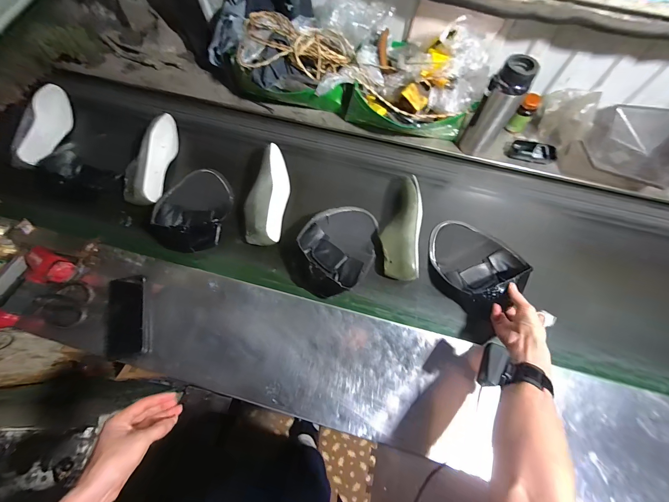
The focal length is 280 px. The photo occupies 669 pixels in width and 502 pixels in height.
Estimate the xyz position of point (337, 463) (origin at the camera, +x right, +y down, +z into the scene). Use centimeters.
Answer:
(1.2, 85.6, 114.6)

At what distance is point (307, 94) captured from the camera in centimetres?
71.3

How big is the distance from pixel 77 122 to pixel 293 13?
83.6cm

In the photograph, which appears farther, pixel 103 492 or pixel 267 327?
pixel 267 327

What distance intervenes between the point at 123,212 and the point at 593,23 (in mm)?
1129

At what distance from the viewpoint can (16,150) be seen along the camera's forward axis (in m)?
0.806

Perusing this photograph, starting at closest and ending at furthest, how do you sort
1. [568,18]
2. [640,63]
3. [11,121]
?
[568,18] < [640,63] < [11,121]

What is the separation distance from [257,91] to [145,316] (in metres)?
0.647

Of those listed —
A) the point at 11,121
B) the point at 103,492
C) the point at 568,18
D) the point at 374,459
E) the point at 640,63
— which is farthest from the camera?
the point at 374,459

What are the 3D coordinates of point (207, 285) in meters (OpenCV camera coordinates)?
(-0.272, 0.074, 0.610)

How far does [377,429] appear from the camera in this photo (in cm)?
52.9

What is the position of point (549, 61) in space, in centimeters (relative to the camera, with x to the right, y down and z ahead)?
(52.7, -46.6, 69.9)

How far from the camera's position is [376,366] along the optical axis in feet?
1.889

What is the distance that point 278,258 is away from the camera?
675 millimetres

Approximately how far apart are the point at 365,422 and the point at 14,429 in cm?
78.9

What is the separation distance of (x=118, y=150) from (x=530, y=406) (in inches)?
49.36

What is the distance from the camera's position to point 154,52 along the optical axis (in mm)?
911

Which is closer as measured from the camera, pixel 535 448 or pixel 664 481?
pixel 535 448

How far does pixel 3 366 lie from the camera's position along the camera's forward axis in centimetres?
87.6

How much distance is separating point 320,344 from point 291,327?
0.229 ft

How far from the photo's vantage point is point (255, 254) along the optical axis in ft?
2.222

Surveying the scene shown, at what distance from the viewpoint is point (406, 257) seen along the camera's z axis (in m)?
0.623

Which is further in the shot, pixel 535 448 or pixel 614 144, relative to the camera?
pixel 614 144
